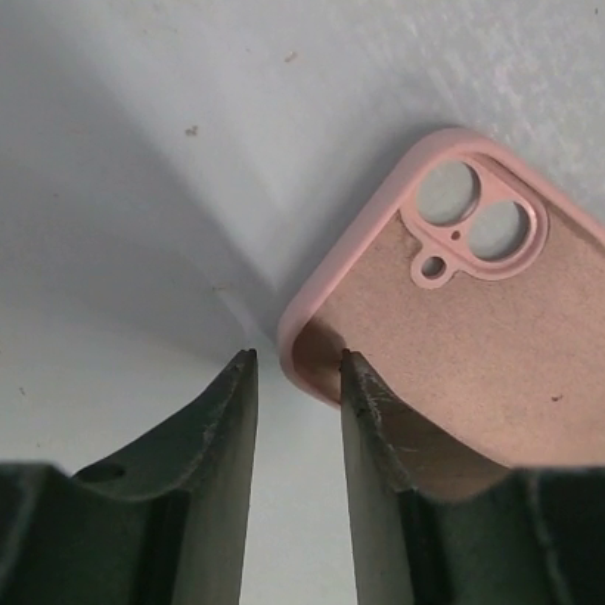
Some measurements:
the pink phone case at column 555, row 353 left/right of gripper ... right
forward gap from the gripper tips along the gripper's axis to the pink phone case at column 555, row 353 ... 9 mm
